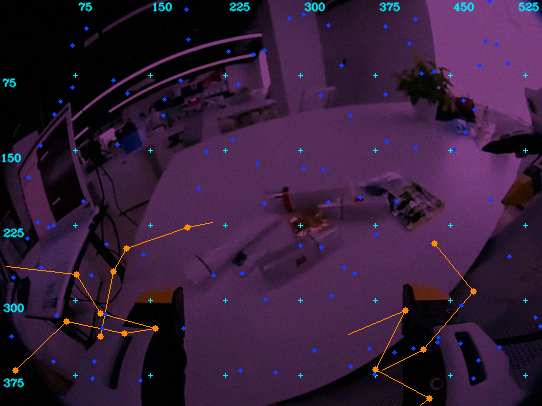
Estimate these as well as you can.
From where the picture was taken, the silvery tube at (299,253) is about 248 mm away.
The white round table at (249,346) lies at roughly 177 mm from the camera.
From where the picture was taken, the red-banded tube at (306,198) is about 340 mm away.
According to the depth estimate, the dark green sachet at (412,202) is 292 mm from the camera.
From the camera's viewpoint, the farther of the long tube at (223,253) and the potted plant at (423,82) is the potted plant.
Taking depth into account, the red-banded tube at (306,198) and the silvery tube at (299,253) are 120 mm apart.
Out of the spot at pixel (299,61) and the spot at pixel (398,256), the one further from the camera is the spot at pixel (299,61).
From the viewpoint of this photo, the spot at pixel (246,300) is 231 mm away.
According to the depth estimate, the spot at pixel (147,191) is 2287 mm from the camera.
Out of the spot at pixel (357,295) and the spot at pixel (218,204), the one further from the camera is the spot at pixel (218,204).
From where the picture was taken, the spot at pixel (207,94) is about 4613 mm away.
